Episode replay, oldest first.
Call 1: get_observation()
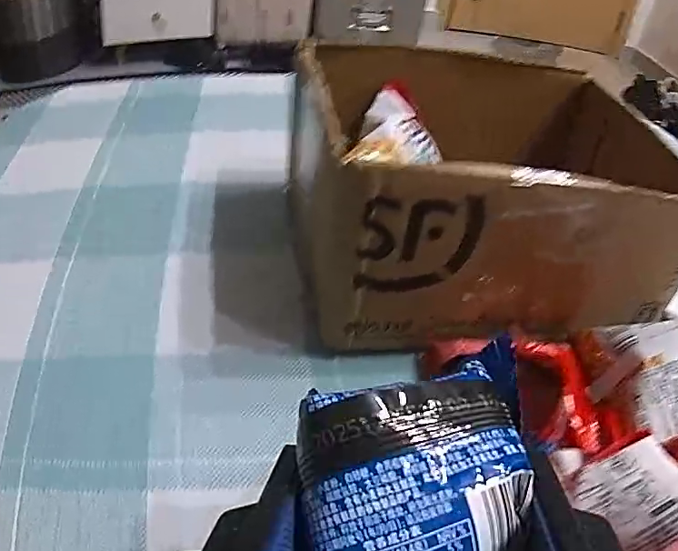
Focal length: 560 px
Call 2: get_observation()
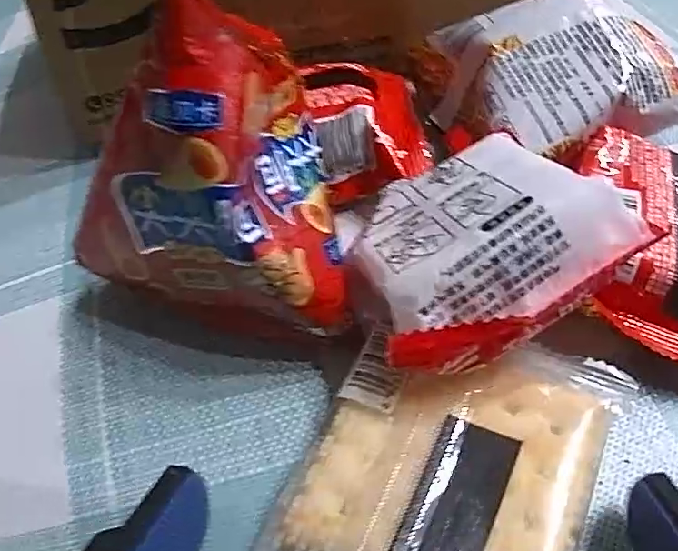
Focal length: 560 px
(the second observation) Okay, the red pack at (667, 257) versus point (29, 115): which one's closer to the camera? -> the red pack at (667, 257)
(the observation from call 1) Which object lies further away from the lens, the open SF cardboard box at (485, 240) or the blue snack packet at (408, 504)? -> the open SF cardboard box
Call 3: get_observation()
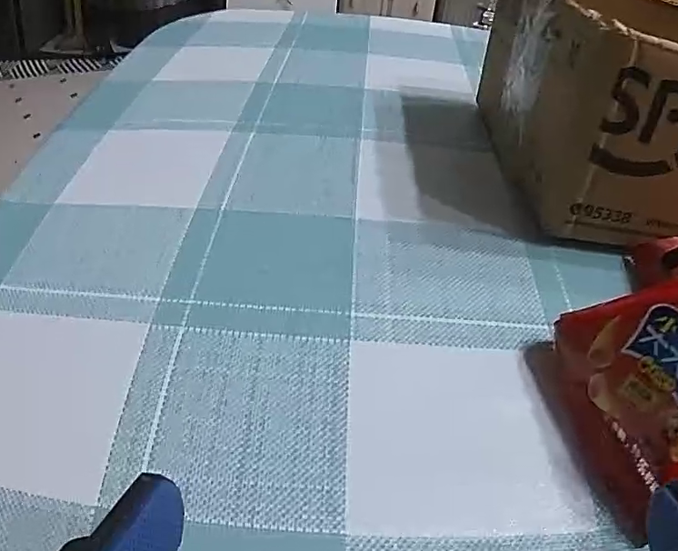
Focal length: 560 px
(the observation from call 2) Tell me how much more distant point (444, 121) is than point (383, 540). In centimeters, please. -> around 8.6 centimeters
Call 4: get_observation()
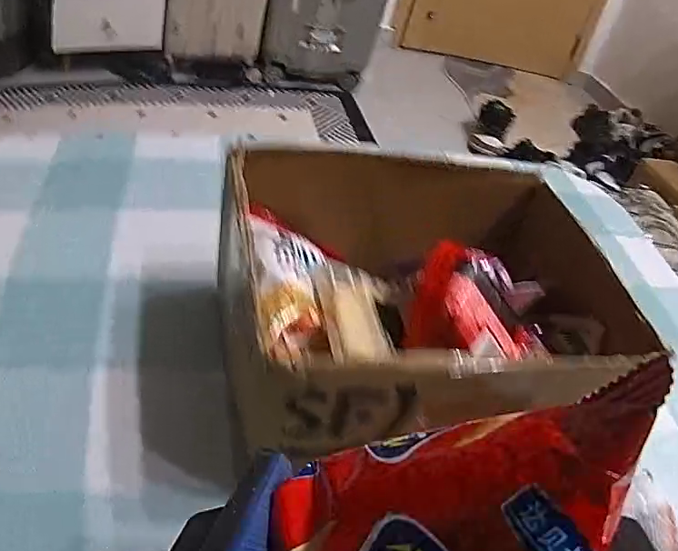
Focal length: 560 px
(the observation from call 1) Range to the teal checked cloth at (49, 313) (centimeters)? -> around 28.9 centimeters
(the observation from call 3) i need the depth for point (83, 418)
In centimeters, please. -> around 16.4 centimeters
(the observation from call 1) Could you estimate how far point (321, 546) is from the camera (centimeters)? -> around 9.1 centimeters
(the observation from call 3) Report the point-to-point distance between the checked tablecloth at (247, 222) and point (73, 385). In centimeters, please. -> around 10.6 centimeters
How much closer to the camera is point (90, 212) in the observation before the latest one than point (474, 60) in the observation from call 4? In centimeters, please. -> 226.5 centimeters
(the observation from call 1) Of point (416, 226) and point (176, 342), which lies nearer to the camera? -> point (416, 226)
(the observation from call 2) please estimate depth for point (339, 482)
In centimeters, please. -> around 10.9 centimeters
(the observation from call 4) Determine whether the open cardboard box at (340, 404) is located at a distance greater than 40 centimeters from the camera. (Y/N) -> N
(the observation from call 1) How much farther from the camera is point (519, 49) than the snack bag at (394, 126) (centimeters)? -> around 204.0 centimeters
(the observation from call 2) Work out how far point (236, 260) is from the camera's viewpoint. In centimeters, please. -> around 12.2 centimeters
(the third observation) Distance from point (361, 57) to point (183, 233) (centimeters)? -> around 24.8 centimeters
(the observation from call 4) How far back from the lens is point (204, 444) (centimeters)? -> around 27.2 centimeters
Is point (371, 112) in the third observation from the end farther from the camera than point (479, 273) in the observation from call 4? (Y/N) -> N
